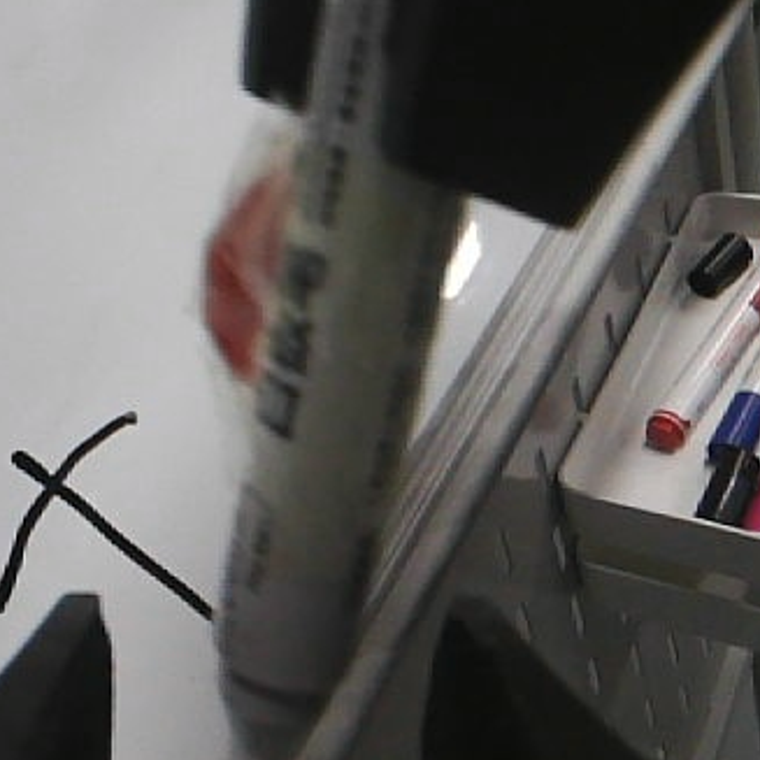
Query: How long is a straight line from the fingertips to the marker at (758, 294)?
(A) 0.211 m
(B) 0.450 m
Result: B
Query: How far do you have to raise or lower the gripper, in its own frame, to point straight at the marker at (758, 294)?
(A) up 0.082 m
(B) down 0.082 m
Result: B
